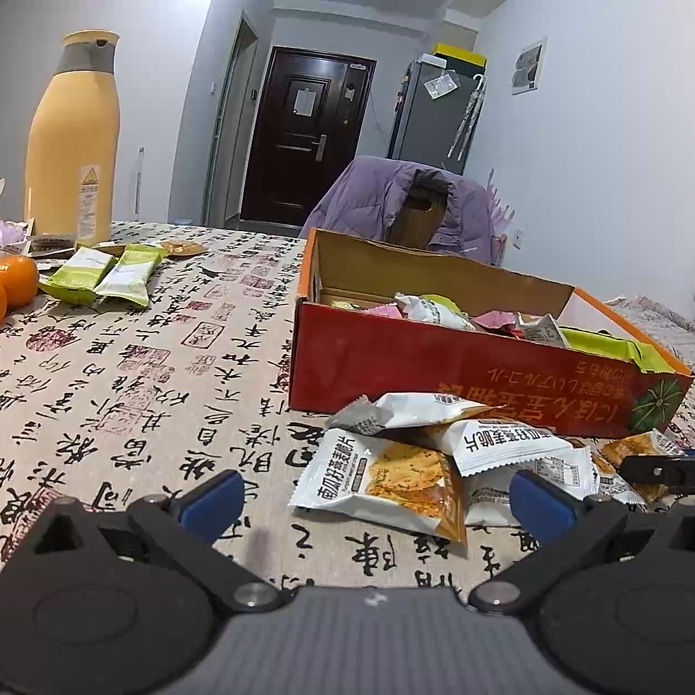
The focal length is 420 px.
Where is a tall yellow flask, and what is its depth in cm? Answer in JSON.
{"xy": [73, 134], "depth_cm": 35.0}
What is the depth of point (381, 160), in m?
1.171
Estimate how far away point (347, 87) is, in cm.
388.6
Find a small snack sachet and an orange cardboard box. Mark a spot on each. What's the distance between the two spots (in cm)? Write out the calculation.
Small snack sachet: at (358, 476), depth ≈ 20.1 cm
Orange cardboard box: at (346, 355), depth ≈ 23.5 cm
Difference in the image plane ≈ 6.1 cm
Depth difference = 23.5 - 20.1 = 3.4 cm
Total distance = √(difference in the image plane² + depth difference²) = √(6.1² + 3.4²) = 7.0 cm
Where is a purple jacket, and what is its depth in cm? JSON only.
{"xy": [361, 204], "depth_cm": 116.6}
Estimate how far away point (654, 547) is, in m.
0.065
